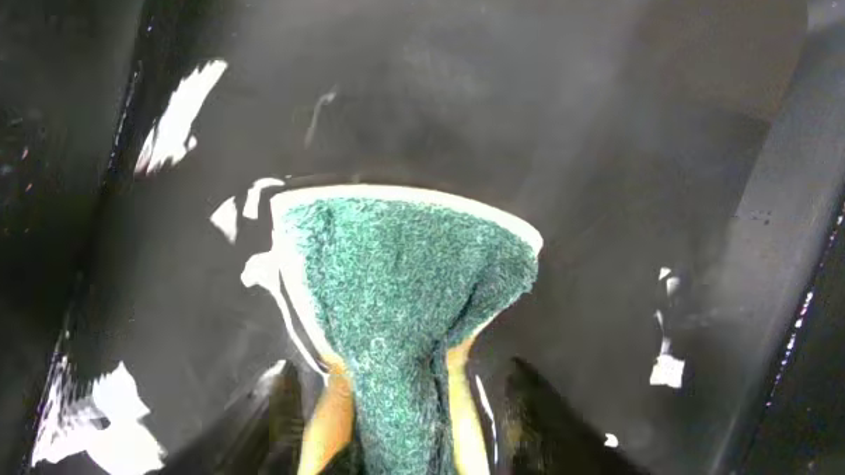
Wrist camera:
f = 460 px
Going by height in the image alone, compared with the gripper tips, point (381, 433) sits lower.
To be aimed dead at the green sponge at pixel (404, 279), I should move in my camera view up.
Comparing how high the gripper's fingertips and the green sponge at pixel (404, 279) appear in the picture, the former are lower.
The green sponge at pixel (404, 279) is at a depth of 3 inches.
